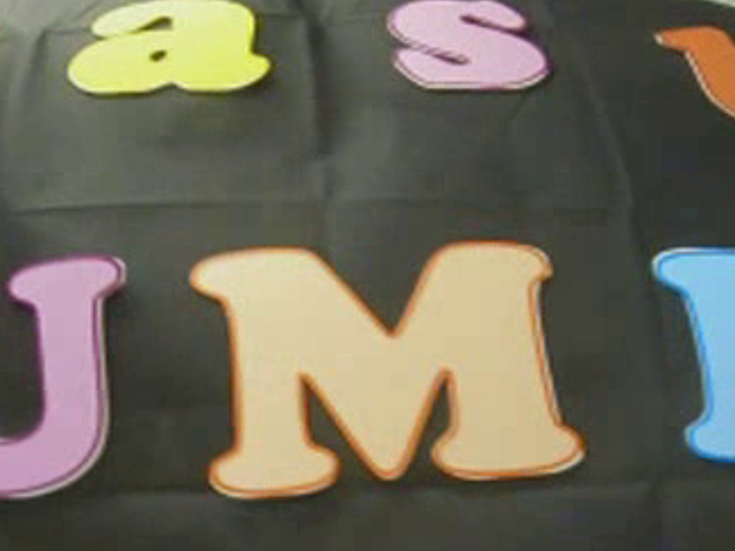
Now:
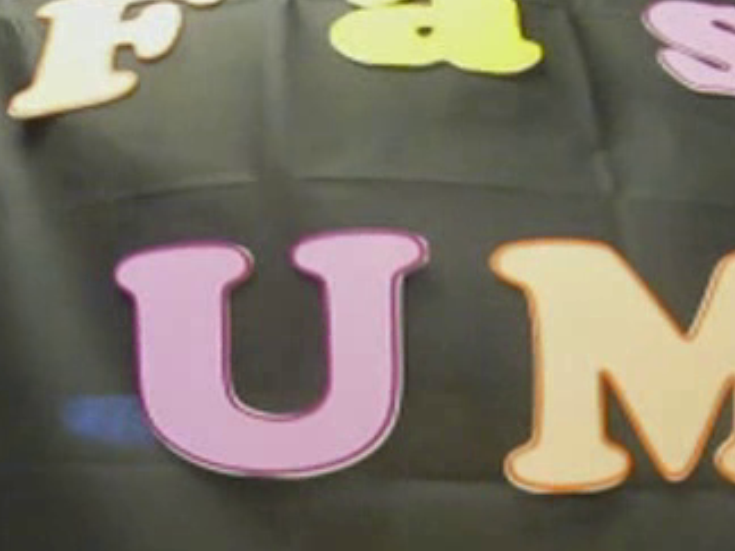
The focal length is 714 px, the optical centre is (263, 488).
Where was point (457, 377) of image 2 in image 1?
[169, 390]
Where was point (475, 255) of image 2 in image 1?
[179, 271]
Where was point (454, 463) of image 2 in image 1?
[175, 474]
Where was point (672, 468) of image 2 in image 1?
[385, 466]
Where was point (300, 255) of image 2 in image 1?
[15, 285]
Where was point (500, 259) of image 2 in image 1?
[199, 274]
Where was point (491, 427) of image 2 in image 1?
[202, 437]
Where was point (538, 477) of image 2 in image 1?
[243, 484]
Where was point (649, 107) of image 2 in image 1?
[376, 109]
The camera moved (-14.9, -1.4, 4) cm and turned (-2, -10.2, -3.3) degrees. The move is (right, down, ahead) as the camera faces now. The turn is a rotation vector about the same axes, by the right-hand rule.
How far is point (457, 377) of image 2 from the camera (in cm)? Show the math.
In image 1: (169, 390)
Lens distortion: too large to triangulate
Depth by eye ≈ 63.1 cm
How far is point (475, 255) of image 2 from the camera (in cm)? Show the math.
In image 1: (179, 271)
Lens distortion: too large to triangulate
Depth by eye ≈ 61.2 cm
